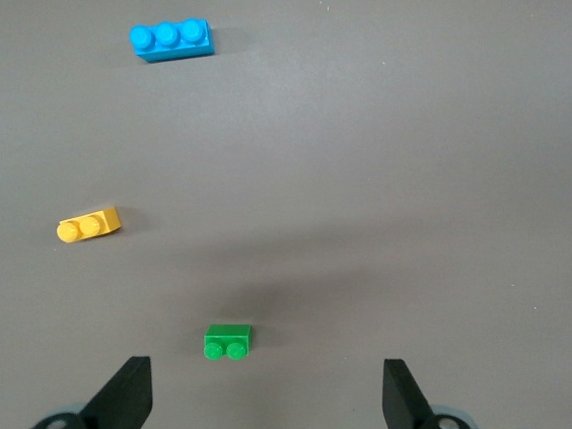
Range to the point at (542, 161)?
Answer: approx. 55.5 centimetres
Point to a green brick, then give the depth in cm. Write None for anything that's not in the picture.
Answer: (227, 343), 55.5 centimetres
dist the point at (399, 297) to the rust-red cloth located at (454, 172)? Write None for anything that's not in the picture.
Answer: None
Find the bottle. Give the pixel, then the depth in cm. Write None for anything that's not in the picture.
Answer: None
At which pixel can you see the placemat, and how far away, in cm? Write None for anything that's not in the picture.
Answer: None
